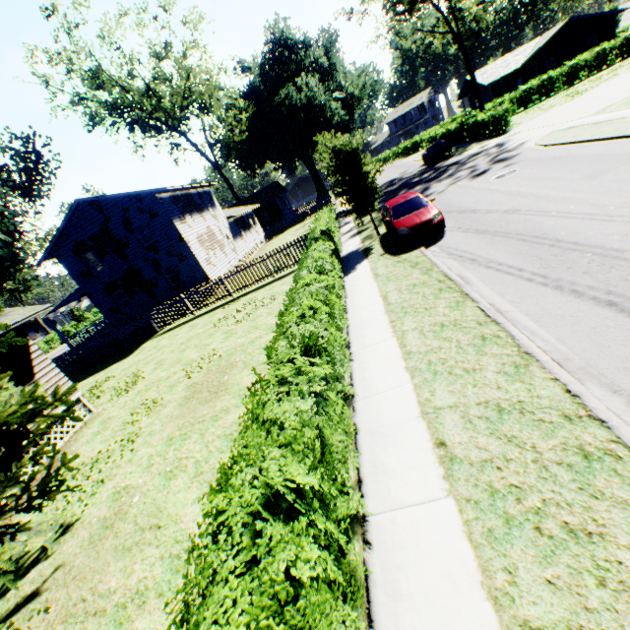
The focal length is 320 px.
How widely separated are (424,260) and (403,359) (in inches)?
210

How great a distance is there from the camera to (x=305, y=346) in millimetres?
5523

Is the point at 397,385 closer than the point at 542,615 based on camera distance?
No

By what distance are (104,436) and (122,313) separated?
18.7 metres

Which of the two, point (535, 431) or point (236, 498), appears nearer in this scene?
point (236, 498)

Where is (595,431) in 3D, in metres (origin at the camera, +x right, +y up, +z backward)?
(3.27, -1.36, -3.68)

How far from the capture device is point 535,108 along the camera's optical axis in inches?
1298

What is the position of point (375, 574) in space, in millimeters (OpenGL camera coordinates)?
(666, -2851, -3463)

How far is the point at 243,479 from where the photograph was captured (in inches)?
135

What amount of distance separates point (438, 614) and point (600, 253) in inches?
293

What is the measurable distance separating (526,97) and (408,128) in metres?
41.6

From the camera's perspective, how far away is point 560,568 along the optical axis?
9.31 feet

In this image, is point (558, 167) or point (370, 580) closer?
point (370, 580)

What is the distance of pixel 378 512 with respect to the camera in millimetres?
4035

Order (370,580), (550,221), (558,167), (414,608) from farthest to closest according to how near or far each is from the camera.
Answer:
(558,167), (550,221), (370,580), (414,608)

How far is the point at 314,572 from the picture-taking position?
2273 millimetres

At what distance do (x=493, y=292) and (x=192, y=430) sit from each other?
8193 millimetres

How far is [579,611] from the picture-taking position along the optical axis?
2572mm

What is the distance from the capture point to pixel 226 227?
31.6 m

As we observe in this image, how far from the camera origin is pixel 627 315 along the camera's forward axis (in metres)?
5.02

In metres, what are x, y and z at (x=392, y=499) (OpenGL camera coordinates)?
(1.01, -2.40, -4.10)

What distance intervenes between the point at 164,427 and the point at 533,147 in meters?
23.2

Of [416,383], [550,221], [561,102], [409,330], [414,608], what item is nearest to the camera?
[414,608]
